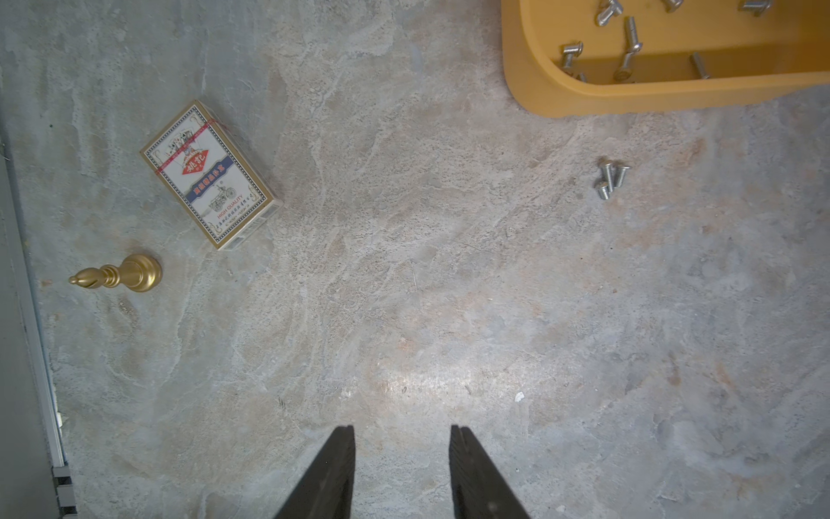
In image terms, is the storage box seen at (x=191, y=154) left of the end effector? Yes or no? Yes.
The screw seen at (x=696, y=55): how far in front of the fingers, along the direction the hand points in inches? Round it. 8
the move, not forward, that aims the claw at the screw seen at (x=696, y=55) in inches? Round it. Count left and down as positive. -9, -5
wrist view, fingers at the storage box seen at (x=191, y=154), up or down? up
